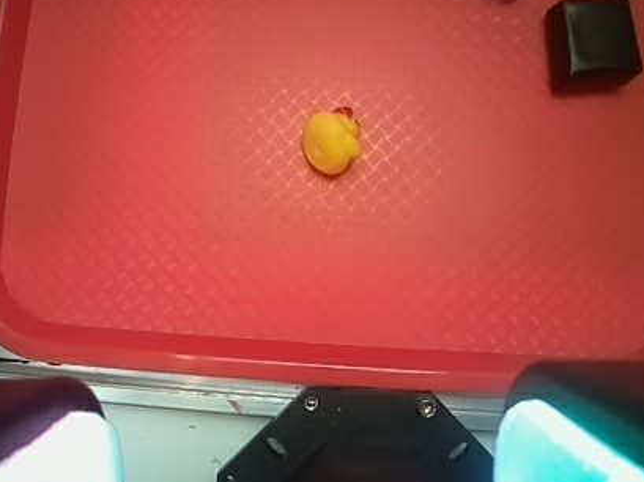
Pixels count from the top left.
Prompt: Camera-to-red tray at (48, 263) range in centimetres? Number only.
Response: 31.0

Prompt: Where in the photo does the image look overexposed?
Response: The bottom left and right corners

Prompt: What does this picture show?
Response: A small yellow toy sits on a textured red tray with a black block near the top right, and dark gripper parts show along the bottom edge.

Prompt: How far from the camera would you say the black block at (594, 43) is in centimetres? Number only.
Response: 30.8

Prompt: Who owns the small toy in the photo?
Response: Can't tell from the photo

